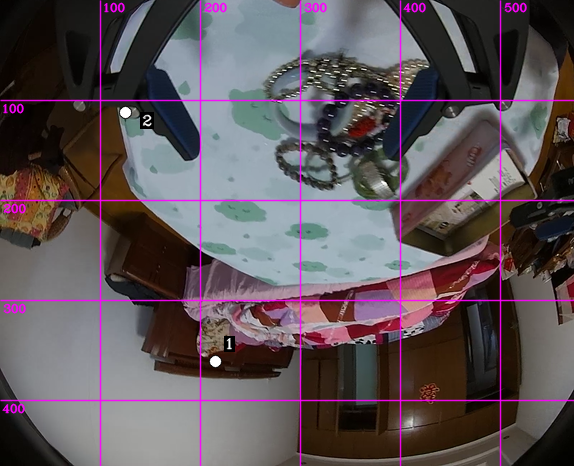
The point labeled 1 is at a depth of 1.6 m.
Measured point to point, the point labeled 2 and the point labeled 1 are 2.2 m apart.
